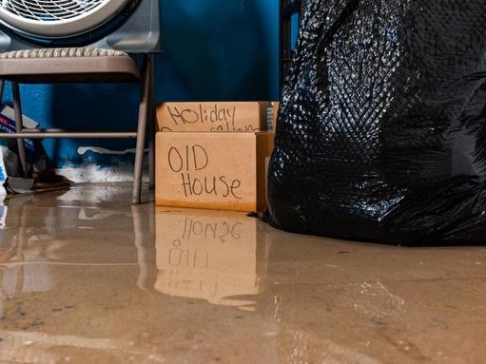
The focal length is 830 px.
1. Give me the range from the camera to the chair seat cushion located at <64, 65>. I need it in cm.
218.5 cm
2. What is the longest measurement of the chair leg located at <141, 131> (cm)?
41.6 cm
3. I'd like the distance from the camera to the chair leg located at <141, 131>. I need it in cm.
228.7 cm
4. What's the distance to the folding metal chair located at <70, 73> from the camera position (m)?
2.205 m
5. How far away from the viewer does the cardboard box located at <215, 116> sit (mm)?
2246 mm
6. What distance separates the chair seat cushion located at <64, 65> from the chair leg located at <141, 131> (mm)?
280 mm
